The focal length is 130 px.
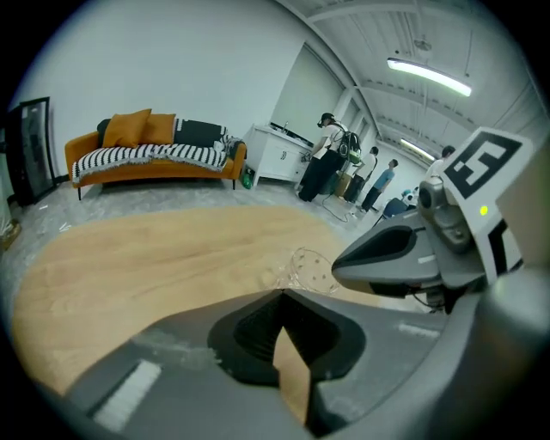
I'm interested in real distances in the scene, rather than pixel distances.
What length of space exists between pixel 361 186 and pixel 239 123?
10.111 ft

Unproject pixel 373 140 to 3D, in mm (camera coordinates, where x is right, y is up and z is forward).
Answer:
(3277, 2897, 3450)

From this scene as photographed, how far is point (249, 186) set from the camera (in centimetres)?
161.5

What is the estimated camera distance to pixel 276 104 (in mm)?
1487

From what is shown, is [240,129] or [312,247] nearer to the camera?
[312,247]

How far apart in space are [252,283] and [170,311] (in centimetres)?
14.5

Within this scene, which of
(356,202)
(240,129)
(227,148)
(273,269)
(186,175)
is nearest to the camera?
(273,269)

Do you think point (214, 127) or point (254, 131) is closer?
point (214, 127)

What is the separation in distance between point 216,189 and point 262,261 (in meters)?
1.29

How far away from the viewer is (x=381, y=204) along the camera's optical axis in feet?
13.04

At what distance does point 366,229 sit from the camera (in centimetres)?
217.7

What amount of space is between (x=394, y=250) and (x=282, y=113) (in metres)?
2.45

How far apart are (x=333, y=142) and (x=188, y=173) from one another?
167.6 cm

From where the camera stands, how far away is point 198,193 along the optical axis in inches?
44.69

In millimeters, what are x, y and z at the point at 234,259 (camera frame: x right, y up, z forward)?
(-92, -73, 257)

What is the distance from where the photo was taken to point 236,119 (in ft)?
4.54

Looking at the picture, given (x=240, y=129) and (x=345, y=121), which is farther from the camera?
(x=345, y=121)

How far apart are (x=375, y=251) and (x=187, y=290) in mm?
267

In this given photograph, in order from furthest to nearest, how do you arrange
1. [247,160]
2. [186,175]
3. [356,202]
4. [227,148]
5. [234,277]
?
[356,202] > [247,160] > [227,148] > [186,175] > [234,277]

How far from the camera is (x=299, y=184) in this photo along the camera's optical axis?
2296 mm

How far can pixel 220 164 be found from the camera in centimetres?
109.3

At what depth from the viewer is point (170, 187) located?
1.03m

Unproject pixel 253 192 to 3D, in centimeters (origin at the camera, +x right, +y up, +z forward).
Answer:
(-30.8, 37.9, 154.1)
